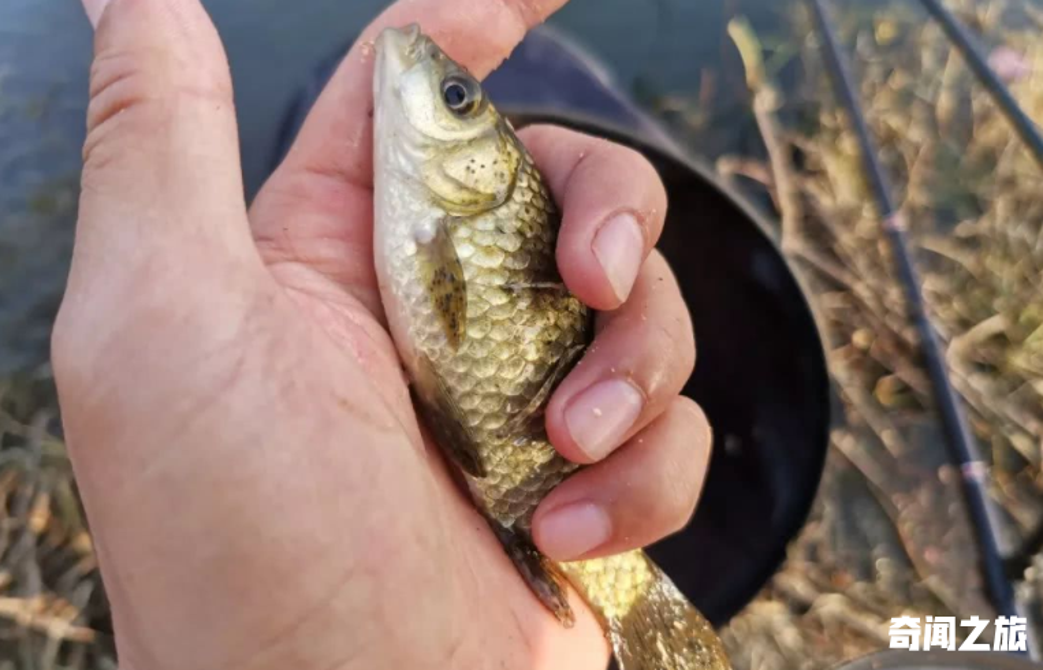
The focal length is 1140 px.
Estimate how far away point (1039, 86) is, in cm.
70.8
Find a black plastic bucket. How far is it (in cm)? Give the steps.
Location: (727, 322)
Endpoints: (547, 30), (797, 531)
Apparent size = √((797 − 547)² + (531 − 30)²) = 560 px
Actual size ≈ 25.0 cm
Distance = focal length × actual size / apparent size = 1140 × 25.0 / 560 = 50.9 cm
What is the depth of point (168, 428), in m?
0.300
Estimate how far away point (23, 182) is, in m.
0.652
